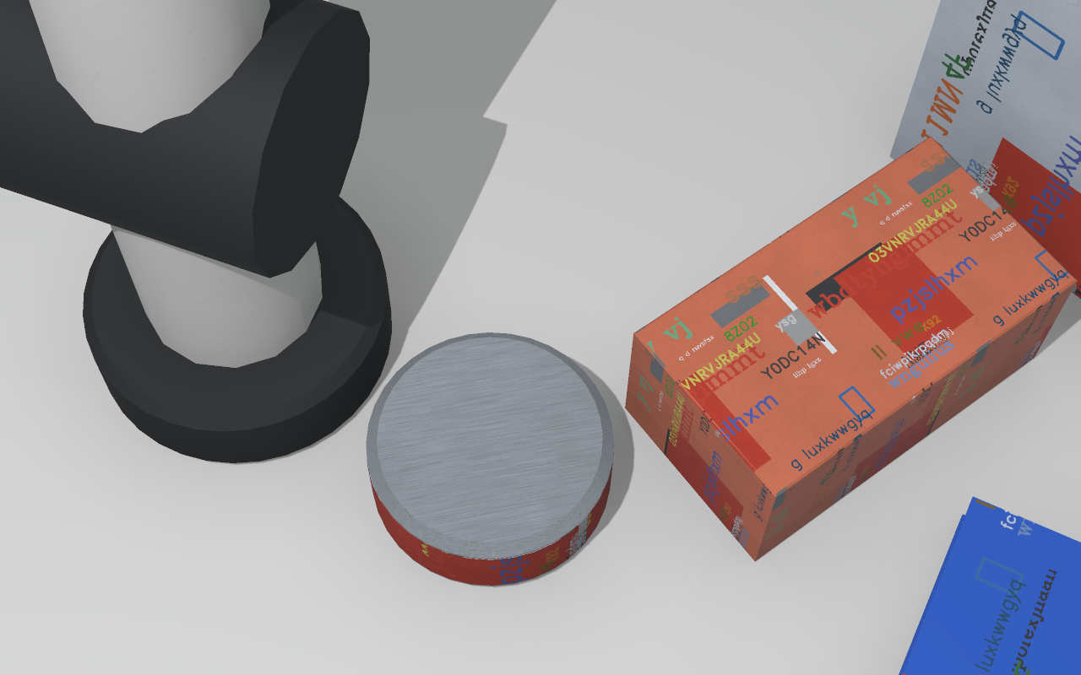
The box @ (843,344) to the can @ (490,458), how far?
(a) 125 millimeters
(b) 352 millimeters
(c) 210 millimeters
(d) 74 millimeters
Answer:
(a) 125 millimeters
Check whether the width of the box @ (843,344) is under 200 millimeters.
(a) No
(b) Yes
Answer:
(b) Yes
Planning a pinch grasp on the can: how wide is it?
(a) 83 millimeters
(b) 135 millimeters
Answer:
(a) 83 millimeters
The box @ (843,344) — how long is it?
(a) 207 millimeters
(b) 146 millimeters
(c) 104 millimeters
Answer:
(b) 146 millimeters
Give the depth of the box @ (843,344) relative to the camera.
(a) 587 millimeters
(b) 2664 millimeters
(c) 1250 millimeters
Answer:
(a) 587 millimeters
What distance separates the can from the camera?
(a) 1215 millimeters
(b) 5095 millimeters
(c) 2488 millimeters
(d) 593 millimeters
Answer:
(d) 593 millimeters
